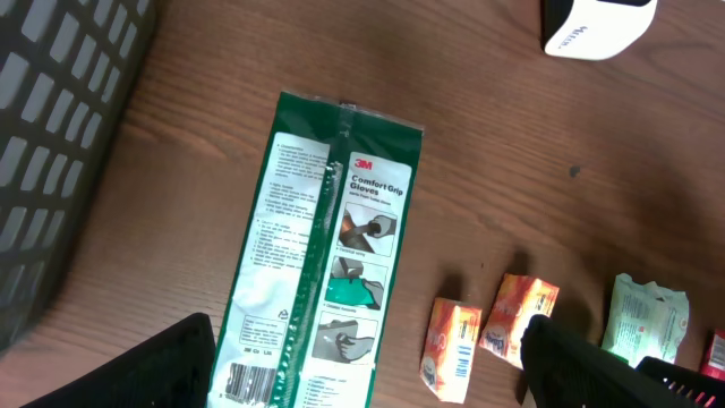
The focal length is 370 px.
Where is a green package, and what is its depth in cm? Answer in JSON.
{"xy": [303, 324], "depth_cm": 30.9}
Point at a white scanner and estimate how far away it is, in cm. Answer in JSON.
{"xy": [593, 27], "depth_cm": 35.4}
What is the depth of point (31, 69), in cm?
18.3
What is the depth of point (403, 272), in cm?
34.3
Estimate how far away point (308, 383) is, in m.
0.305
